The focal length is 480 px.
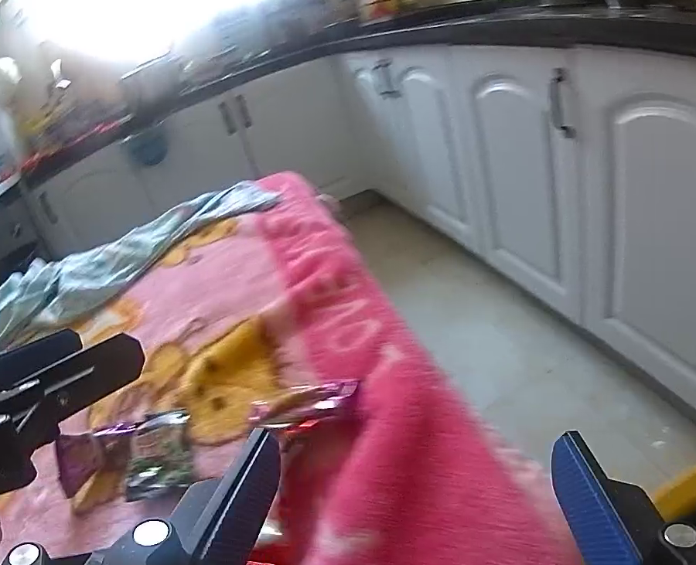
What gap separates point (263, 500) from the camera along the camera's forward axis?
101 millimetres

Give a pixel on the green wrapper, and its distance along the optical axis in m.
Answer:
(160, 448), 0.310 m

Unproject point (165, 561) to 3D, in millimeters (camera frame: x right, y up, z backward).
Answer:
(-34, -48, -69)

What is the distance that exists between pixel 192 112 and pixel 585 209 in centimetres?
140.4

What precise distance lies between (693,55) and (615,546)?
614 mm

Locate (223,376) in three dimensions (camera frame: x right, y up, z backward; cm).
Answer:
(-10.5, -7.6, -37.8)

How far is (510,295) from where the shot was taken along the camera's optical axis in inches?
49.47

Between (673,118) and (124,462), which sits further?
(673,118)

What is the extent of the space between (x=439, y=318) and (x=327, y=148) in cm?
91.4

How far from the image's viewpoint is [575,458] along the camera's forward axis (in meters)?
0.09

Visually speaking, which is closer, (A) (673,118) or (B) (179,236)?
(A) (673,118)

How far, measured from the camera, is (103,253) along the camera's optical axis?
702mm

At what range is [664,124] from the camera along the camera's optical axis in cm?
52.7

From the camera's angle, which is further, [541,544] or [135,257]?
[135,257]

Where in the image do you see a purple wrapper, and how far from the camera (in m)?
(84,457), 0.313 m

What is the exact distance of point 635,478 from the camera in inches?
27.72

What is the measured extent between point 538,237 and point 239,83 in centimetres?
124.3

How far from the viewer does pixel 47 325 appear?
0.59 meters

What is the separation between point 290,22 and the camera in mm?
2004
